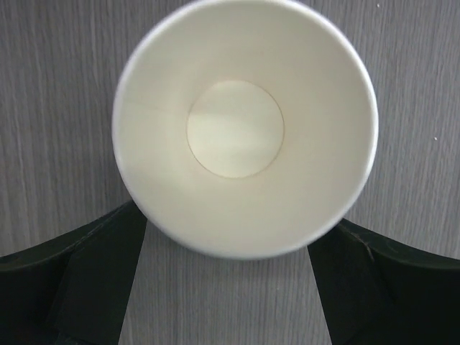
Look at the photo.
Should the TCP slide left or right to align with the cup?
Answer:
right
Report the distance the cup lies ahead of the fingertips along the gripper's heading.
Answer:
6.1 centimetres
